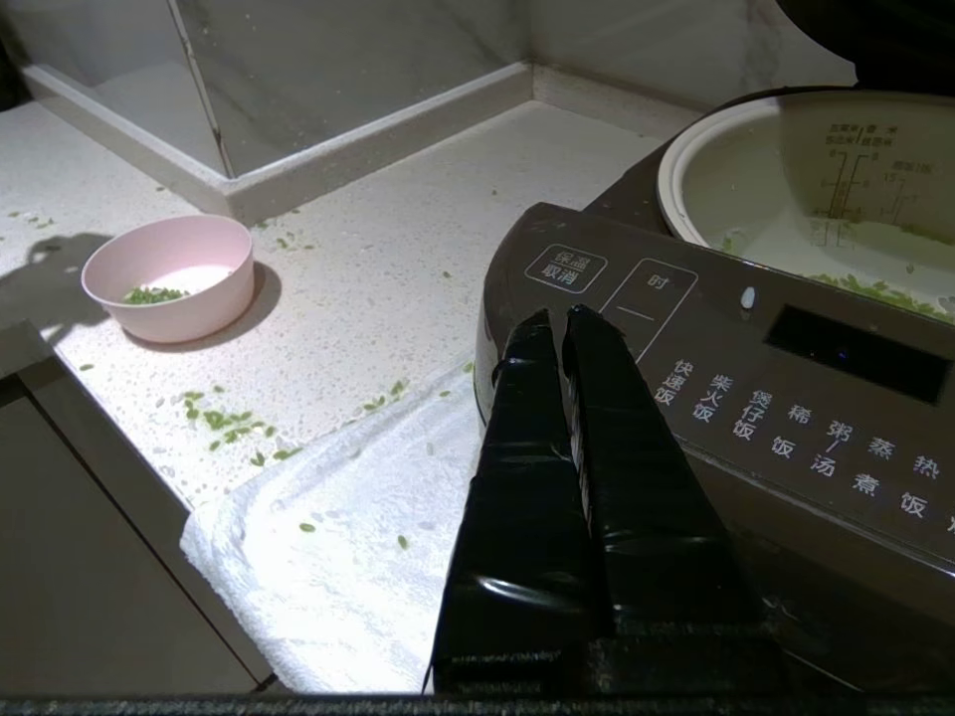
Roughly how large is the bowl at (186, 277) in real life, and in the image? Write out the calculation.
True span ≈ 12.1 cm
Edge pixels: (88, 294), (252, 267)
Apparent span = √((252 - 88)² + (294 - 267)²) = 166 px
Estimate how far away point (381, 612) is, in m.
0.310
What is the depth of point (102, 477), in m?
0.622
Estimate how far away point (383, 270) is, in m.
0.529
